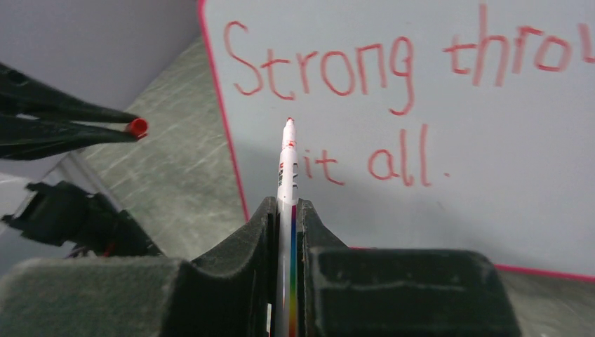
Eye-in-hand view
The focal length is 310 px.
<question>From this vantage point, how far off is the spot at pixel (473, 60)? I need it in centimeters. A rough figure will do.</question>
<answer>Close to 24 centimeters.</answer>
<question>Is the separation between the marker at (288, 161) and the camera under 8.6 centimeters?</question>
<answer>no</answer>
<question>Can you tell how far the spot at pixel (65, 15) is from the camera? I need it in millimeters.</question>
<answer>I'd say 589 millimeters.</answer>
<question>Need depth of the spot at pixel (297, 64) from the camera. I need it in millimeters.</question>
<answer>Around 297 millimeters.</answer>
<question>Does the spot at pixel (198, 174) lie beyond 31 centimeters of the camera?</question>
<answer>yes</answer>
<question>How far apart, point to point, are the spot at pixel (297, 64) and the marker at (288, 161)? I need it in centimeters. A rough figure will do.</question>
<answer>About 17 centimeters.</answer>
